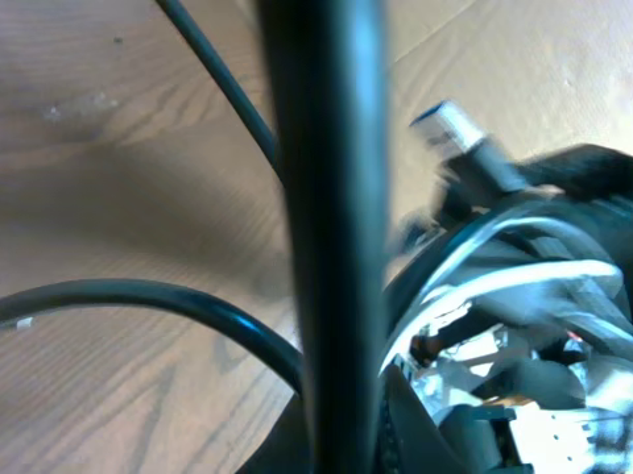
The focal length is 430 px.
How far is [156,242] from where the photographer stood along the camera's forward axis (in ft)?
1.31

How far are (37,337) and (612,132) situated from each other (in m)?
0.86

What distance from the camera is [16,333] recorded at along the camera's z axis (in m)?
0.28

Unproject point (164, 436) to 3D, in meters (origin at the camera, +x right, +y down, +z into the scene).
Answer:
(-0.108, 0.143, 0.318)

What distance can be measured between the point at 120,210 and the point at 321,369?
0.37 meters

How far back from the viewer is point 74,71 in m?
0.42

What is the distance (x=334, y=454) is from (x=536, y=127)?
819 millimetres

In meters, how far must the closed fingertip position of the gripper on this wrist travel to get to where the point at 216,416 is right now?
0.30

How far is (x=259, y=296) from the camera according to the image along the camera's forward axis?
1.532ft

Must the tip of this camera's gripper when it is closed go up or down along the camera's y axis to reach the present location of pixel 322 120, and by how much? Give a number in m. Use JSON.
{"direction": "up", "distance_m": 0.047}

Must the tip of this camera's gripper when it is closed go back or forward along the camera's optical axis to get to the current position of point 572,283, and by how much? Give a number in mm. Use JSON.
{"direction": "forward", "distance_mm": 27}

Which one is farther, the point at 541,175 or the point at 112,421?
the point at 112,421

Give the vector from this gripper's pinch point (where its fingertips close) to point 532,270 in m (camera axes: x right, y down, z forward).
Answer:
(0.051, -0.024, 0.019)

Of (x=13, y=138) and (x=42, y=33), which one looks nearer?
(x=13, y=138)

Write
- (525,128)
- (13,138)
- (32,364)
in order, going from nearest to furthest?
(32,364) → (13,138) → (525,128)

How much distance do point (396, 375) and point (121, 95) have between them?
1.521 ft

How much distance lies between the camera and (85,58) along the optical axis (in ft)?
1.46

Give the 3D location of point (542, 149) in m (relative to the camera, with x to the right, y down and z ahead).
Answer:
(0.420, -0.163, 0.753)

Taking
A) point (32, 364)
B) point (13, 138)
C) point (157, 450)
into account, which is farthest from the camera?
point (13, 138)

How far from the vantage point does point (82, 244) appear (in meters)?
0.34

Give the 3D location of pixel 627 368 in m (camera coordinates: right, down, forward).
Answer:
(0.104, 0.044, 0.132)

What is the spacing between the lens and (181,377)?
0.35 meters

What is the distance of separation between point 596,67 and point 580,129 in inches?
4.13

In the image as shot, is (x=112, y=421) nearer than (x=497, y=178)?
No

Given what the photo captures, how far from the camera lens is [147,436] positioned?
12.15 inches

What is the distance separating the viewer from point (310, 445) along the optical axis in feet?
0.20

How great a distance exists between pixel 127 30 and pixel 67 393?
1.361ft
